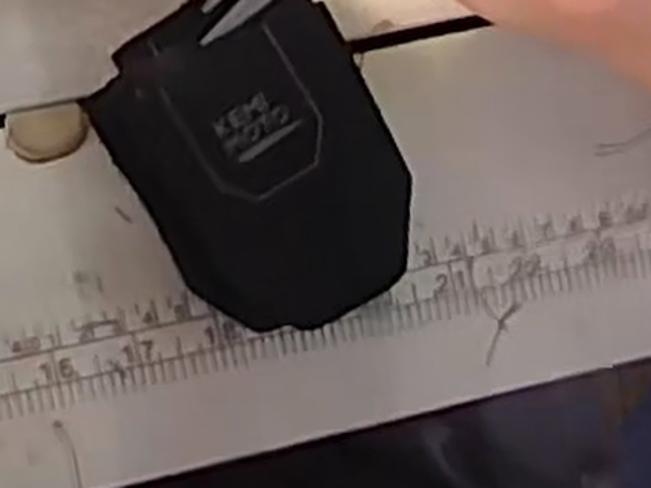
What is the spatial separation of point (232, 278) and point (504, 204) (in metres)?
0.10

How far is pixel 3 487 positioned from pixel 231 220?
0.11m

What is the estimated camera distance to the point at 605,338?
379 millimetres

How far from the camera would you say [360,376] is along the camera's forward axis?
36.4 cm

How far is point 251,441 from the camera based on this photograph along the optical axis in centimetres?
35.7

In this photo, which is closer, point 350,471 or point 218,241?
point 218,241

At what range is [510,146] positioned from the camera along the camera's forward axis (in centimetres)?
38.1

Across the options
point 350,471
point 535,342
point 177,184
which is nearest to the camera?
point 177,184

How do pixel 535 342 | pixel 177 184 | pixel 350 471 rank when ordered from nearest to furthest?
pixel 177 184
pixel 535 342
pixel 350 471

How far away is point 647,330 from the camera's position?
38.0 cm

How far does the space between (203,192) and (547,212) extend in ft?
0.39

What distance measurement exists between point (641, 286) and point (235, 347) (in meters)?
0.13

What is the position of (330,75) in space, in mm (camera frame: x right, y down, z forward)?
(2, -49, 342)

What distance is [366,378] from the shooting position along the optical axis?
0.36m

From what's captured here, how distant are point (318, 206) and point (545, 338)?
0.299 ft

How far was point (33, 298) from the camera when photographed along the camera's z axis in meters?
0.35

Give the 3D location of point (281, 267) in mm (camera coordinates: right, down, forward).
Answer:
(-13, 7, 339)

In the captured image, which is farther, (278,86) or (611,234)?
(611,234)

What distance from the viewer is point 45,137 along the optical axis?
35.0 centimetres

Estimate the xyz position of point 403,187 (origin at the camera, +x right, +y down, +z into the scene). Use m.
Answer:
(0.023, -0.017, 0.347)

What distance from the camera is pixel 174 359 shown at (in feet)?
1.17

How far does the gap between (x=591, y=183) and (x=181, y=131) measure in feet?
0.46
